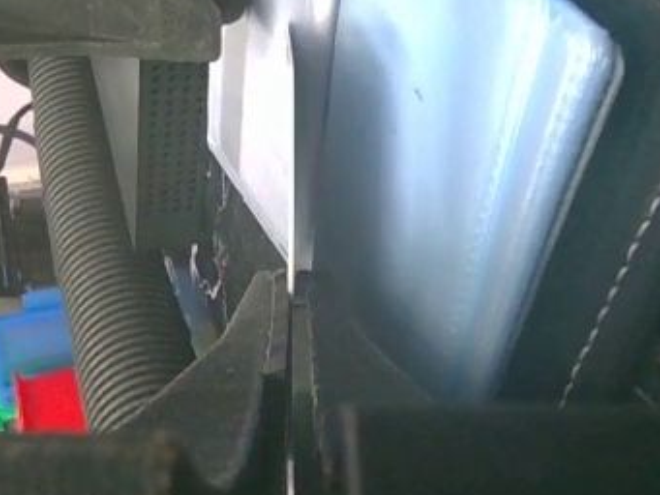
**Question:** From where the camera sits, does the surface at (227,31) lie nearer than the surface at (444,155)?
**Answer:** Nope

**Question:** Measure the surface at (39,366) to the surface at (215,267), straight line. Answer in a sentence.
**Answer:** The segment joining the surface at (39,366) and the surface at (215,267) has a length of 28 in.

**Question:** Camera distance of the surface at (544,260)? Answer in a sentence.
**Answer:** The surface at (544,260) has a depth from the camera of 4 in.

